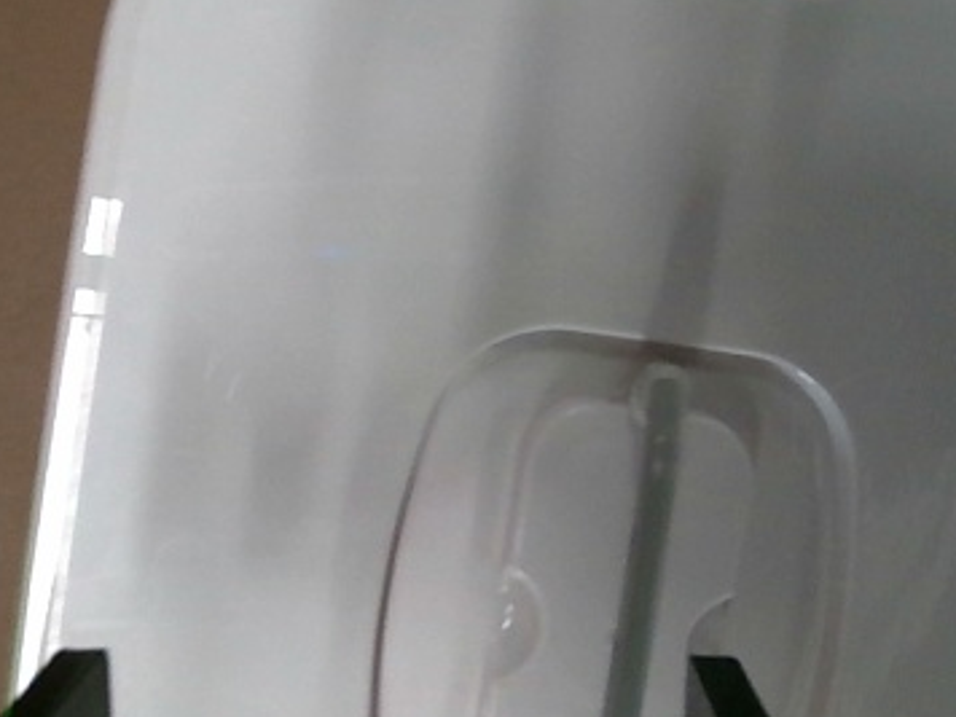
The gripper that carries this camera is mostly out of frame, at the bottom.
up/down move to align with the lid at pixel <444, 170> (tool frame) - up 3 in
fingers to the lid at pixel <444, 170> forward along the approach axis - 2 in
